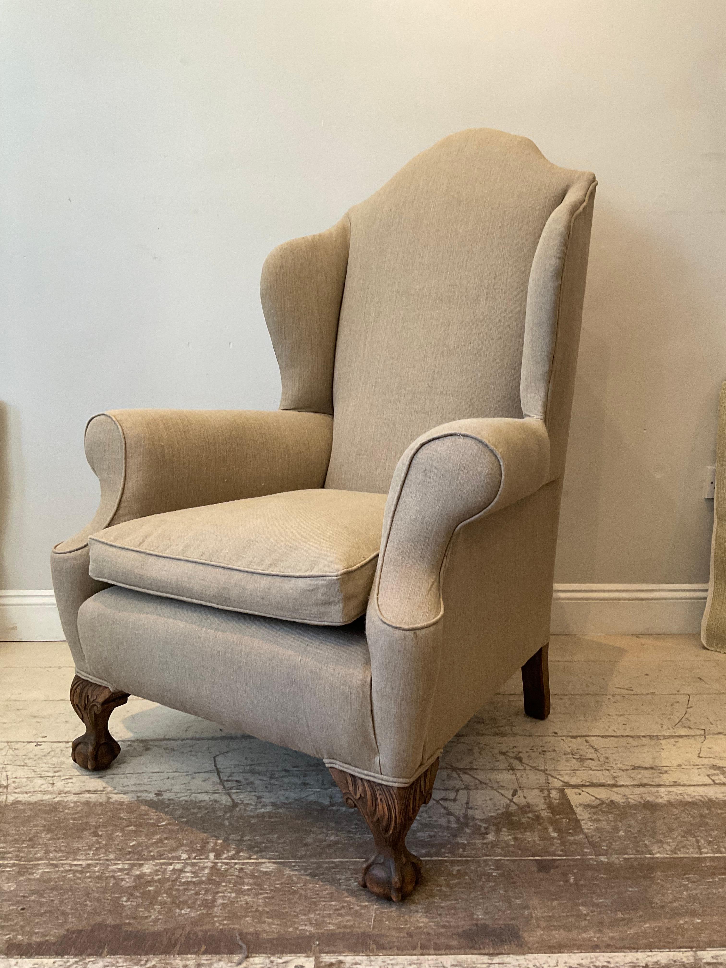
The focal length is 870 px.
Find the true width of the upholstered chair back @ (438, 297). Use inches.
I'd say 20.9 inches.
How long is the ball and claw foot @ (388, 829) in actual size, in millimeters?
Somewhere around 171 millimeters.
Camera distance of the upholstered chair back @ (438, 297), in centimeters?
Its depth is about 184.6 centimeters.
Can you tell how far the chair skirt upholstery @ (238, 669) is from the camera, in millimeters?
Roughly 1329 millimeters from the viewpoint.
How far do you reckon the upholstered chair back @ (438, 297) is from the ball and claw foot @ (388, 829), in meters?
It comes to 1.077 meters.
